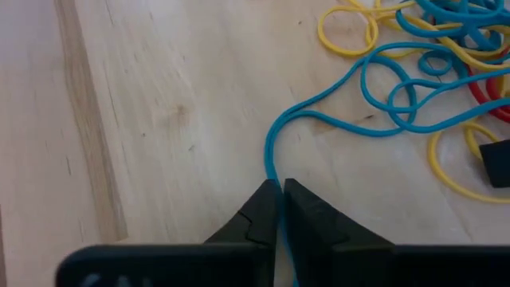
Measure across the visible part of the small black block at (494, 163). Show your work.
True size ~ 1.8 cm
Edges: (494, 143), (494, 186)
Apparent size = 186 - 143 = 43 px
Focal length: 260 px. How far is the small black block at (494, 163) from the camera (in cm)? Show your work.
Distance from the camera = focal length * true size / apparent size = 260 * 1.8 / 43 = 10.9 cm
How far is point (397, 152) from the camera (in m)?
0.111
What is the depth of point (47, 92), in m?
0.097
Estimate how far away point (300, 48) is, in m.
0.122
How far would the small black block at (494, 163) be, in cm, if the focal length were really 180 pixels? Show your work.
Distance from the camera = focal length * true size / apparent size = 180 * 1.8 / 43 = 7.5 cm
